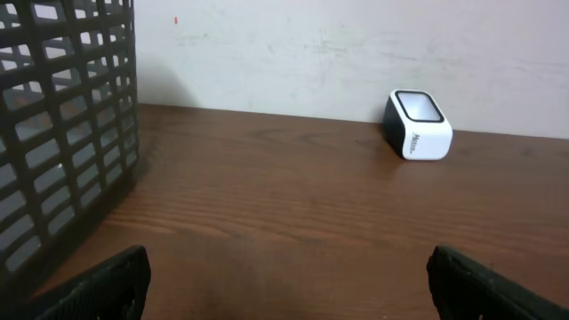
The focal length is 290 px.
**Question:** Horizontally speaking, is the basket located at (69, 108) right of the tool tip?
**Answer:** no

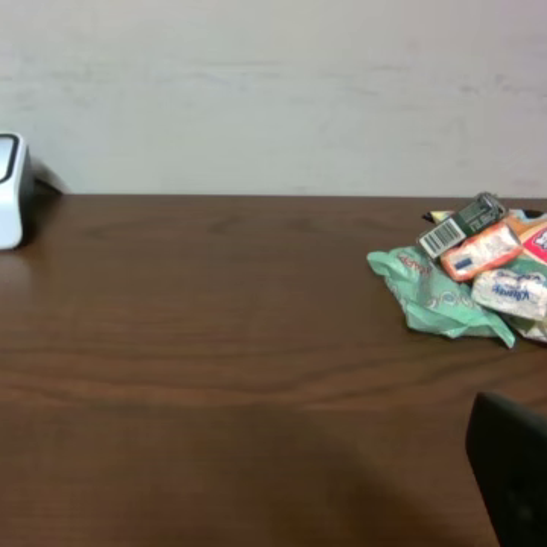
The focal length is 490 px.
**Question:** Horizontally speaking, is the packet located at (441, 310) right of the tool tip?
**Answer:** yes

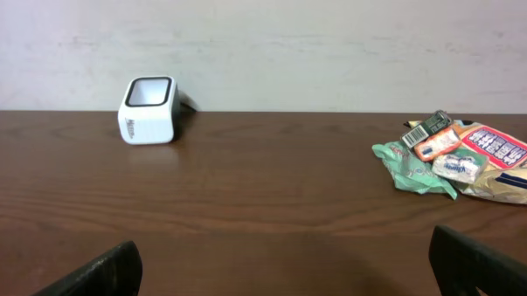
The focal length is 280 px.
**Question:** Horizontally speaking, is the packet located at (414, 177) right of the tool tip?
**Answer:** yes

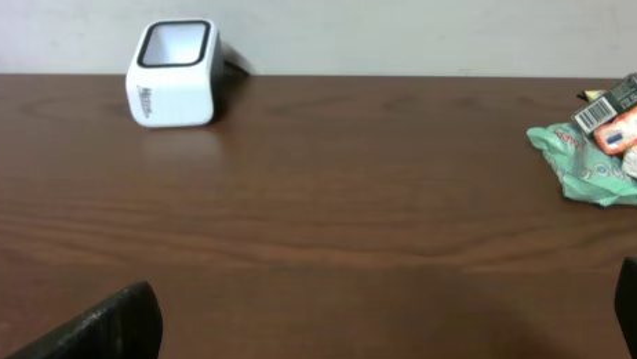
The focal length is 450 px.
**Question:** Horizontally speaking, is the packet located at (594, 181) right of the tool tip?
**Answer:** yes

